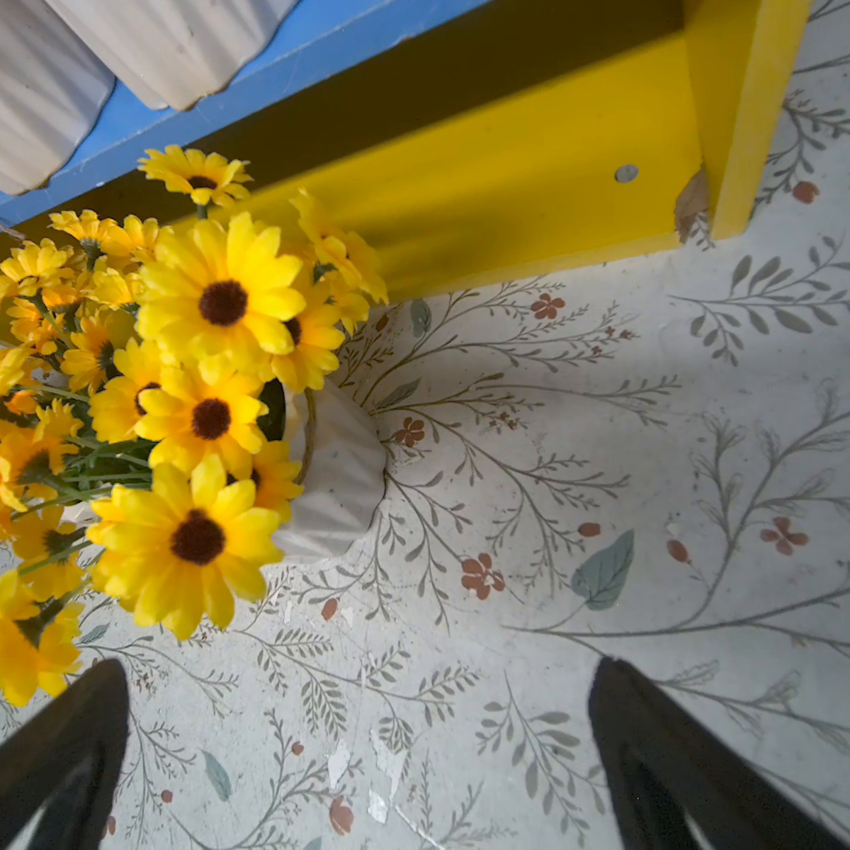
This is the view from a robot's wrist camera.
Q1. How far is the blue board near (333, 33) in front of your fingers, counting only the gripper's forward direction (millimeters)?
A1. 121

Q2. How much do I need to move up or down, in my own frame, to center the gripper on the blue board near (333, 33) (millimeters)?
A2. up: 121

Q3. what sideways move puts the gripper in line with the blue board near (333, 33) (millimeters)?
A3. left: 12

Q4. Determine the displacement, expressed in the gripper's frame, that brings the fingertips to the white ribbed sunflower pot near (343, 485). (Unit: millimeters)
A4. left: 13, down: 34, forward: 117

